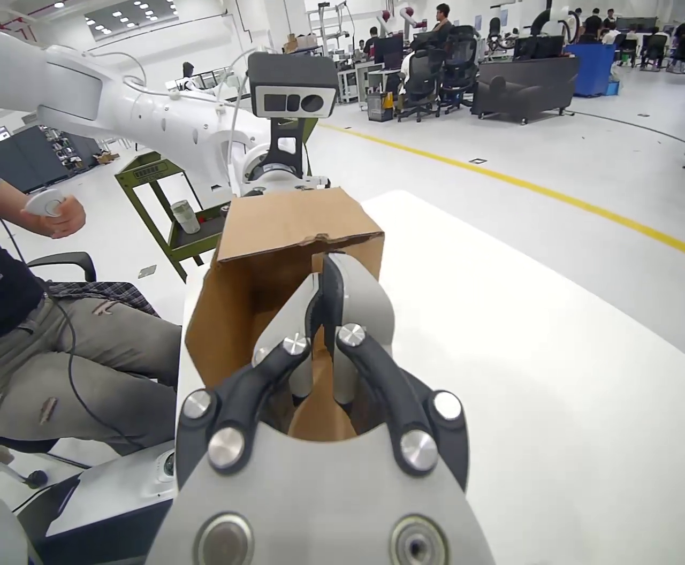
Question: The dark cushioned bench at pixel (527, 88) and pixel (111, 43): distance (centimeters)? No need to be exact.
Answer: About 688 cm.

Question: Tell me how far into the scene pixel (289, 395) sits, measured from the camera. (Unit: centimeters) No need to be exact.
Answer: About 8 cm.

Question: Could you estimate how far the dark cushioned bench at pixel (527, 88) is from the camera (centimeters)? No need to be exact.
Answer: About 293 cm.

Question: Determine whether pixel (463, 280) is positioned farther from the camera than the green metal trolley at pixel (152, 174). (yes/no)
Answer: No.

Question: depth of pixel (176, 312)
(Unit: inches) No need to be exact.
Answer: About 56 in.

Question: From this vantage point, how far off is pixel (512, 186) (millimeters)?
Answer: About 1909 mm.

